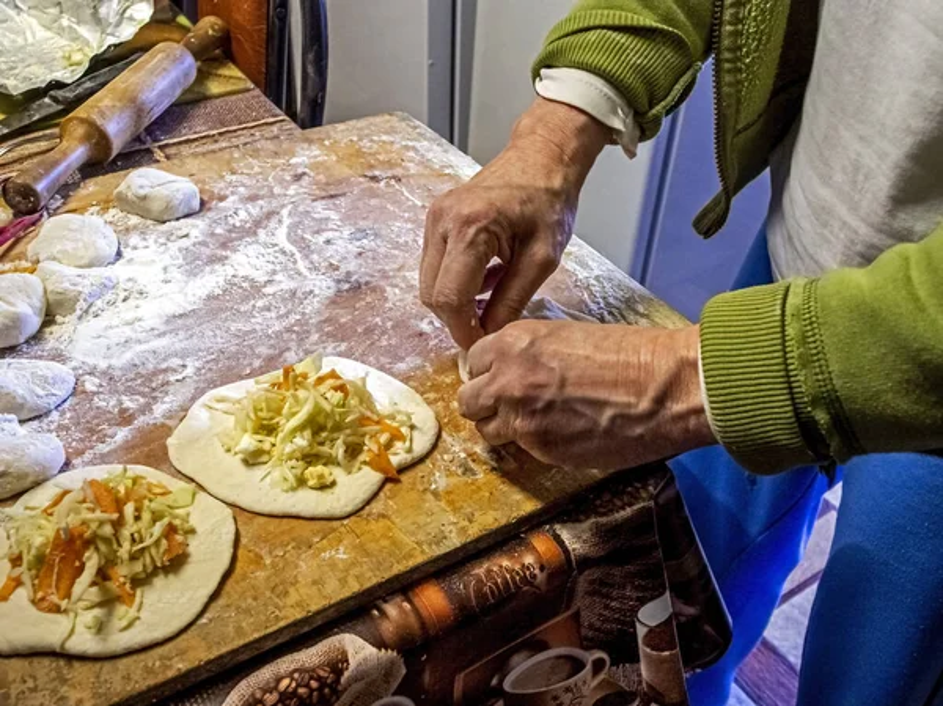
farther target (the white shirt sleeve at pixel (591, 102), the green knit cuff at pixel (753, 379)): The white shirt sleeve
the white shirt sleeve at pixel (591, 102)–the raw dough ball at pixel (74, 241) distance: 0.342 meters
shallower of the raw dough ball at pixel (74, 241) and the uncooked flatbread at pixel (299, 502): The uncooked flatbread
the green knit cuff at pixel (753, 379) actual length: 0.083 meters
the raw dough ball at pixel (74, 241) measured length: 0.056 meters
